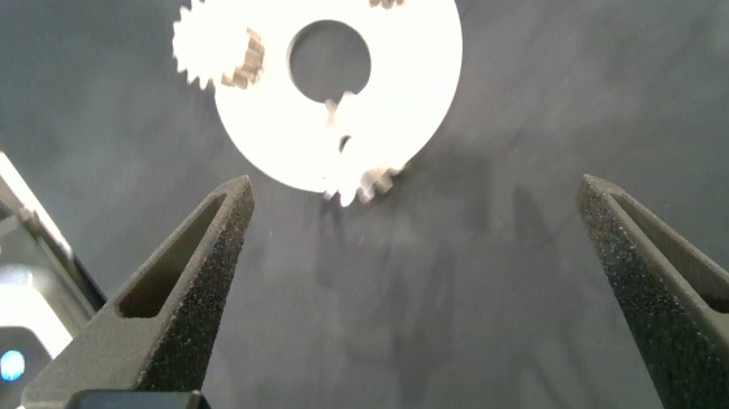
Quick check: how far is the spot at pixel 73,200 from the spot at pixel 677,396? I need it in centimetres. roughly 32.3cm
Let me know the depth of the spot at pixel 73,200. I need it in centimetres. Roughly 27.9cm from the viewpoint.
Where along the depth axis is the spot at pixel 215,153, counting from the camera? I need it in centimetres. 25.6cm or so.
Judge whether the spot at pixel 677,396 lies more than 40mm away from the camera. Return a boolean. true
